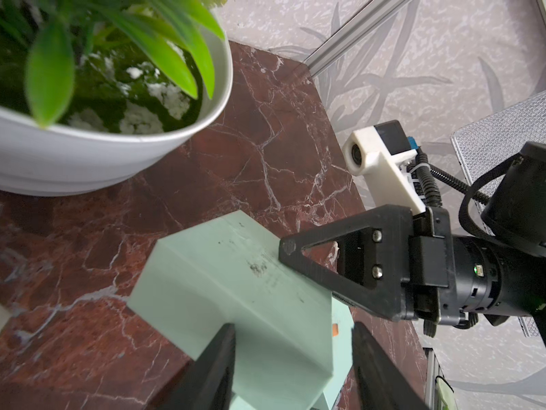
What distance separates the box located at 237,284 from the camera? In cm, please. Approx. 10.5 cm
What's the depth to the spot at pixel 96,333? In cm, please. Approx. 15.2 cm
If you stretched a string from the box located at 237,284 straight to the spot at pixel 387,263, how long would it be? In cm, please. Approx. 9.3 cm
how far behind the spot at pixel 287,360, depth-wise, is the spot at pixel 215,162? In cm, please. Approx. 16.1 cm
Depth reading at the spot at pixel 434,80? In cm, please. Approx. 41.9 cm
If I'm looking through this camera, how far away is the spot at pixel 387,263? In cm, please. Approx. 13.8 cm
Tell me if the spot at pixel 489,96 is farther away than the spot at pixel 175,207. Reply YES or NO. YES
